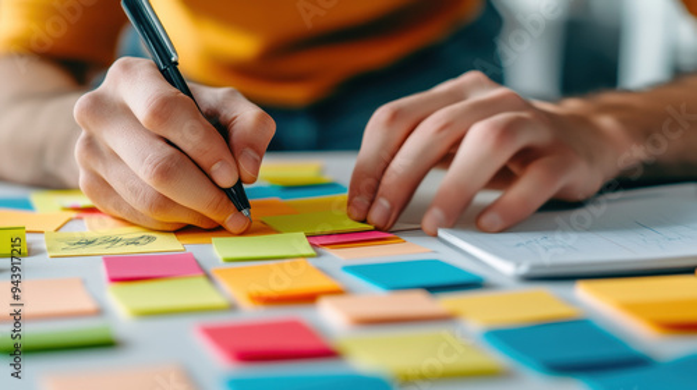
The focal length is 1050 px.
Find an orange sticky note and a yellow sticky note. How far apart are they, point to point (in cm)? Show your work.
Orange sticky note: pixel (276, 283), depth ~ 63.1 cm
Yellow sticky note: pixel (418, 355), depth ~ 51.7 cm
Gap across the image ~ 8.2 cm
Depth gap = 63.1 - 51.7 = 11.4 cm
Straight-line distance = sqrt(gap across the image**2 + depth gap**2) = sqrt(8.2**2 + 11.4**2) = 14.0 cm
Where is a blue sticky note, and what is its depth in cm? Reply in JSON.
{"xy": [565, 347], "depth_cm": 53.1}
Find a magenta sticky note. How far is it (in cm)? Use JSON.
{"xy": [151, 266], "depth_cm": 66.3}
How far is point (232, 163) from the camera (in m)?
0.760
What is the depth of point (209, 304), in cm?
59.1
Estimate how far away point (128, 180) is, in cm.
80.3
